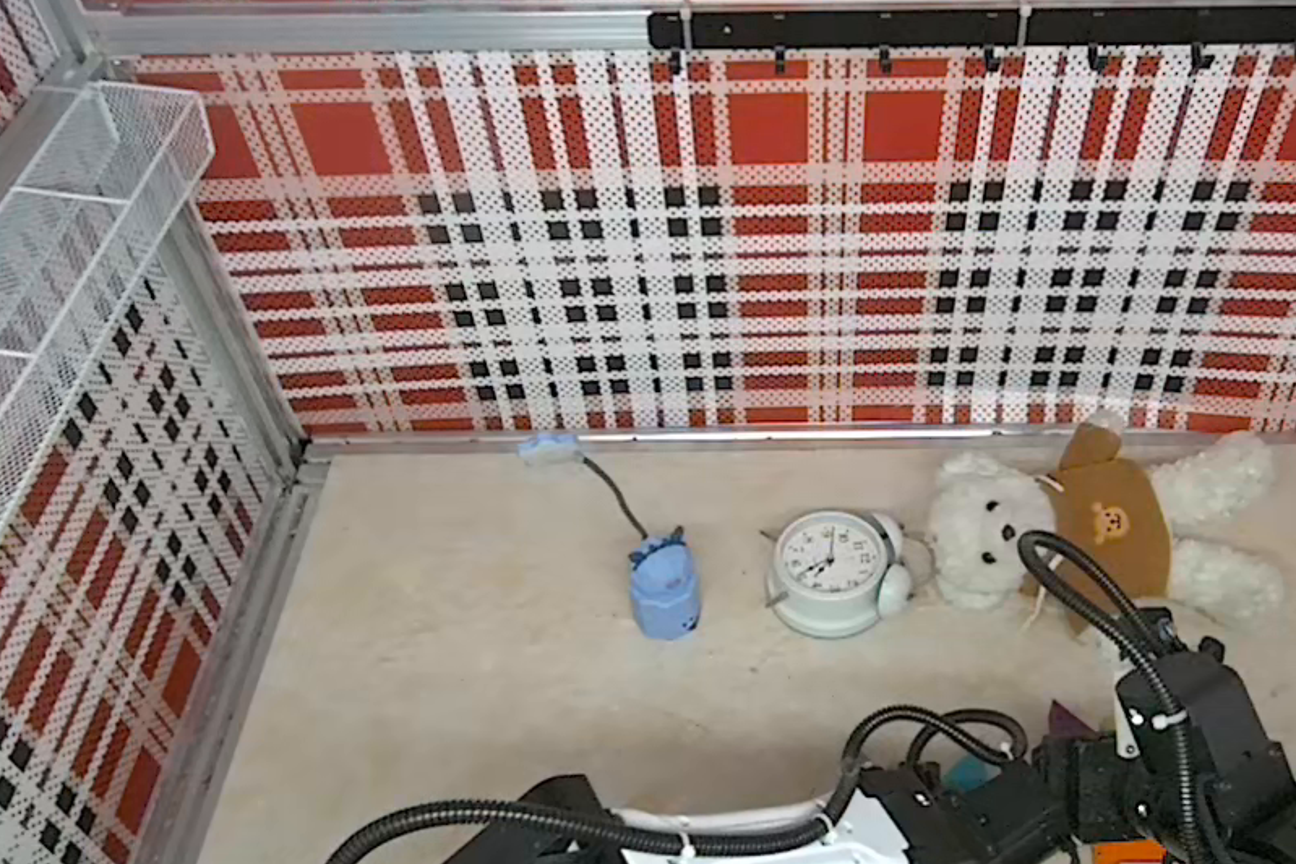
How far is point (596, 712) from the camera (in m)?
1.019
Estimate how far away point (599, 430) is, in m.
1.295
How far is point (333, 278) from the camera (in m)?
1.124
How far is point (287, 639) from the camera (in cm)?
108.5
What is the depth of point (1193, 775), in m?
0.625
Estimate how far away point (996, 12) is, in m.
0.896
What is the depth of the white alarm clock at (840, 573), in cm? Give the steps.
Real size ~ 13.0 cm
Endpoints: (768, 573), (912, 573)
Size in the image = 912 - 768 = 144 px
Focal length ~ 1190 px
Distance = focal length * real size / size in the image = 1190 * 13.0 / 144 = 107.4 cm
